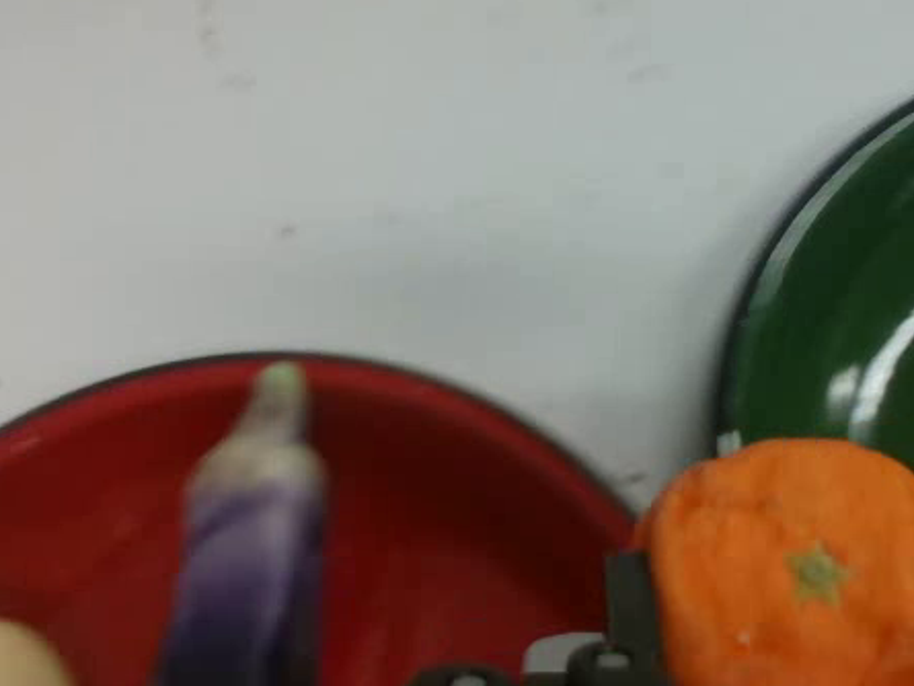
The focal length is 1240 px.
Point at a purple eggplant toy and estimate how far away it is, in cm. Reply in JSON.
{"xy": [239, 600], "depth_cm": 26.7}
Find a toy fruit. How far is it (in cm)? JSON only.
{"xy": [810, 608], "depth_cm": 16.0}
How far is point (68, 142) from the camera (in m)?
0.382
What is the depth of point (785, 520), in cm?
16.9
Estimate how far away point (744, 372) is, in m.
0.276
